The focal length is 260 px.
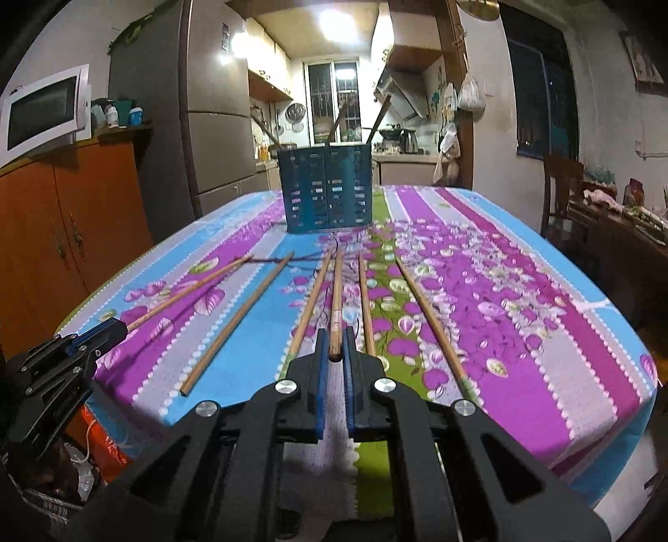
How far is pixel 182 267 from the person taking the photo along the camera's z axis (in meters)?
0.344

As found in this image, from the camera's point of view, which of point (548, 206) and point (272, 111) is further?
point (272, 111)

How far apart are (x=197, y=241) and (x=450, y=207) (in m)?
0.536

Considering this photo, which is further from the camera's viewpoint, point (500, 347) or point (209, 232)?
point (209, 232)

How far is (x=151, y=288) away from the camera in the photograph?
0.291m

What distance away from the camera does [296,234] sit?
16.32 inches

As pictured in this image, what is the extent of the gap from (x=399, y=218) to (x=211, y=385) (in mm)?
409

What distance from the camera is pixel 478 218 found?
44.8 cm

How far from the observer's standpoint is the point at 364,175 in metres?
0.377

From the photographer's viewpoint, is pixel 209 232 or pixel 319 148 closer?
pixel 319 148

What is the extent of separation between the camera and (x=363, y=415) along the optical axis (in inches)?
2.53

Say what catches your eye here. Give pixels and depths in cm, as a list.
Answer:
- holder [325, 187]: 37.9 cm
- cloth [521, 292]: 22.7 cm

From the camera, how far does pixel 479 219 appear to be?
1.469 ft

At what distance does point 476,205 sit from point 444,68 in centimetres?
157.2

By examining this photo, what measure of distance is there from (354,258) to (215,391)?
0.736 feet

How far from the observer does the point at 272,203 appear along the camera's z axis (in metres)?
0.647

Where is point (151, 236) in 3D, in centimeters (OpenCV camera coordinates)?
(-79.4, -16.8, 88.3)

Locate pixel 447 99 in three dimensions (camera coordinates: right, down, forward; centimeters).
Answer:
(71.6, -113.9, 124.4)
